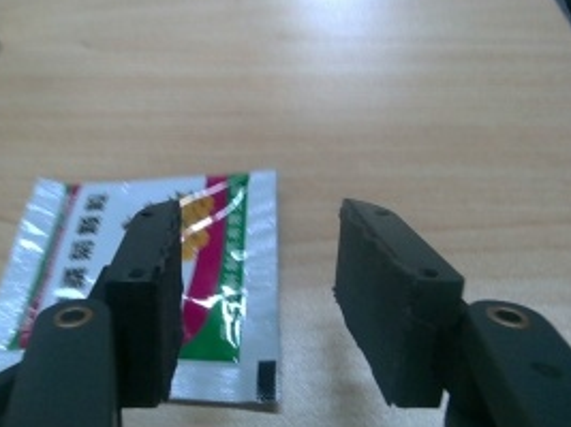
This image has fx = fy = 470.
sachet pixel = [210, 280]
